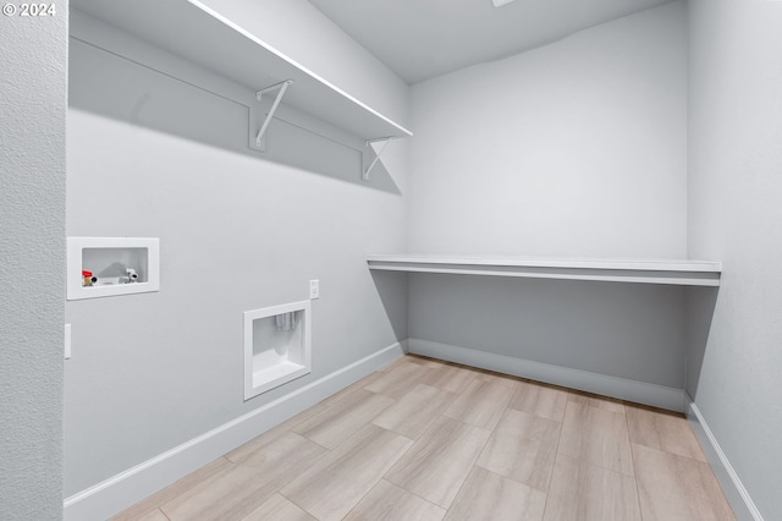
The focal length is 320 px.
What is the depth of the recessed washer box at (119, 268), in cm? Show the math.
Edge pixels: (66, 268), (160, 268)
True size ≈ 32.8 cm
Size in pixels = 160 − 66 = 94 px
Depth = focal length × true size / size in pixels = 320 × 32.8 / 94 = 111.7 cm
